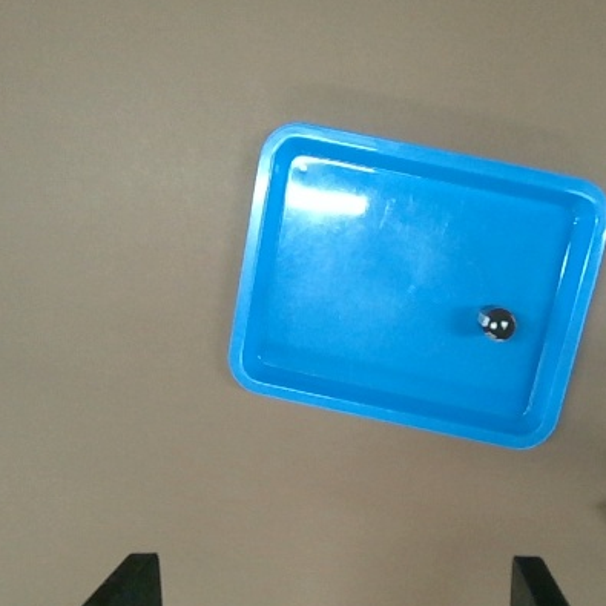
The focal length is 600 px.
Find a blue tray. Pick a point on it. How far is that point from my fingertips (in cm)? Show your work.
Where the fingertips would meet: at (335, 588), depth ≈ 16.4 cm
Blue tray: at (384, 243), depth ≈ 59.3 cm
Ahead = object depth - fingertip depth = 59.3 - 16.4 = 42.9 cm
Right of the fingertips ≈ 2.2 cm
Down from the fingertips ≈ -18.3 cm
Total distance = sqrt(ahead^2 + right^2 + down^2) = sqrt(42.9^2 + 2.2^2 + (-18.3)^2) = 46.7 cm
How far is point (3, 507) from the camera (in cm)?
67.2
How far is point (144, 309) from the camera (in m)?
0.620
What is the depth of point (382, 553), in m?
0.658
